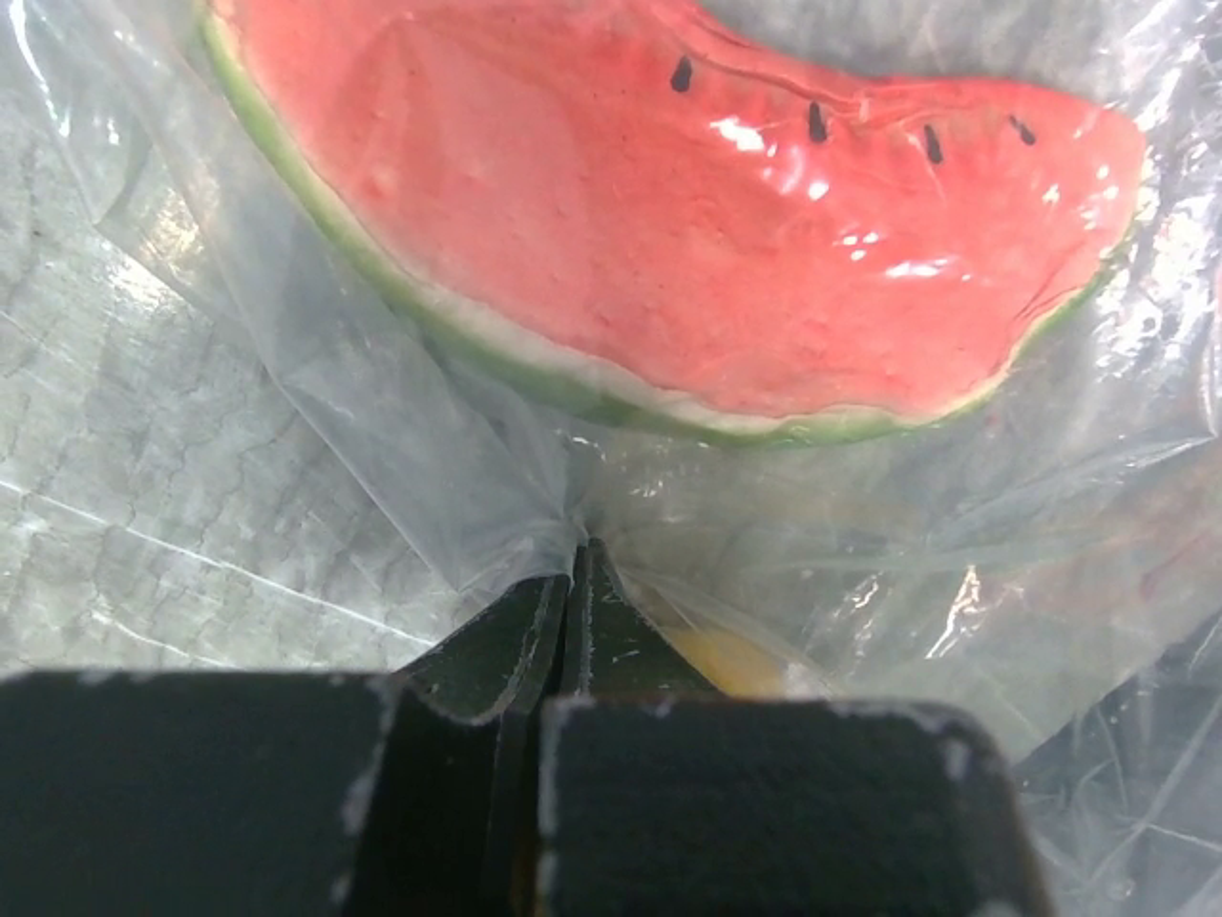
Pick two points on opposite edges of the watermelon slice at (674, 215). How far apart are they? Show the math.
Physical size ≈ 14.5 cm
Edges: (235, 106), (1059, 312)
Size in the image = √((1059 − 235)² + (312 − 106)²) = 849 px
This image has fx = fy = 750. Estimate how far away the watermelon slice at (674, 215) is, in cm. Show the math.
Depth = focal length × physical size ÷ size in the image = 750 × 14.5 ÷ 849 = 12.8 cm
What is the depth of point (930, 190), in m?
0.123
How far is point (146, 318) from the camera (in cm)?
11.9
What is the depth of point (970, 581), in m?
0.184
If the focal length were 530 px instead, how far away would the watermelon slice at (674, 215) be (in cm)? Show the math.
Depth = focal length × physical size ÷ size in the image = 530 × 14.5 ÷ 849 = 9.1 cm
